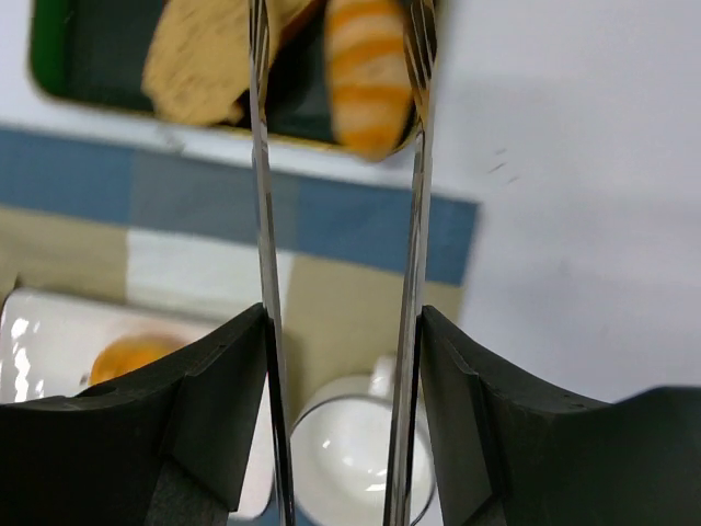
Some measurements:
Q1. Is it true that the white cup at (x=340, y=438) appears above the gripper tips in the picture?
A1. No

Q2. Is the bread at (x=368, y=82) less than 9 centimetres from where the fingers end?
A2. No

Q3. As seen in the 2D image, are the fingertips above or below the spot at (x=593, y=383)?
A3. Above

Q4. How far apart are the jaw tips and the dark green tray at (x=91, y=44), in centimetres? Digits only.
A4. 34.3

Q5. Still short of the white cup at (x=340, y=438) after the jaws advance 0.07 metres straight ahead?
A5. No

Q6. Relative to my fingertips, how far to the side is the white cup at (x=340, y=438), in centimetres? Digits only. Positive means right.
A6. -1.0

